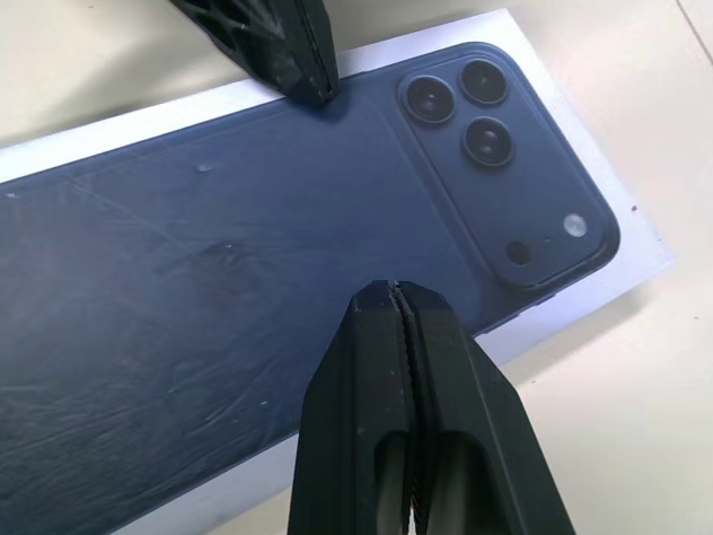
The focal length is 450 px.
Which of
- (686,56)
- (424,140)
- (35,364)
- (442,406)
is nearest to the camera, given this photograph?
(442,406)

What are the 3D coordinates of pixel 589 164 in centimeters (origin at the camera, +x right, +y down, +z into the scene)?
(7.0, -3.1, 13.4)

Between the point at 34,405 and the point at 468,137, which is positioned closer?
the point at 34,405

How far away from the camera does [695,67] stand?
0.647 feet

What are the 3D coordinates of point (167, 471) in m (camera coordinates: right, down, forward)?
(-0.036, 0.038, 0.083)

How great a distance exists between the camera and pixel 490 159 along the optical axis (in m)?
0.123

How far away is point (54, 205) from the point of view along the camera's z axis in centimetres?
9.4

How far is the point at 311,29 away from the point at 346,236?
0.050 metres

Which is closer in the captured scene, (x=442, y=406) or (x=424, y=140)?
(x=442, y=406)

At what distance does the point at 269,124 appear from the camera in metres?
0.111

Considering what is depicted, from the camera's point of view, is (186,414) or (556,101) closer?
(186,414)

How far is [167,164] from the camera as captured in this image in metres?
0.102

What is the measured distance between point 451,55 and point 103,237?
0.107 m

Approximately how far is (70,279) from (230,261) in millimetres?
32

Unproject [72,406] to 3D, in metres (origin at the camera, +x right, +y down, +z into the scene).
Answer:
(-0.054, 0.027, 0.083)

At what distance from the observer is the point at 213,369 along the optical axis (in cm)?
9.0

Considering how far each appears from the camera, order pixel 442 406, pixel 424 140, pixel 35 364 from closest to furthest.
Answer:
pixel 442 406
pixel 35 364
pixel 424 140

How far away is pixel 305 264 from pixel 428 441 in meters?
0.053

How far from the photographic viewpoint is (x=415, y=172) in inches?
4.58

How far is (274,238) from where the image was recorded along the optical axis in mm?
102

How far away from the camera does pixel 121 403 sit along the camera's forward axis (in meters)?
0.085

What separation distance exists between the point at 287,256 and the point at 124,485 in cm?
5.5
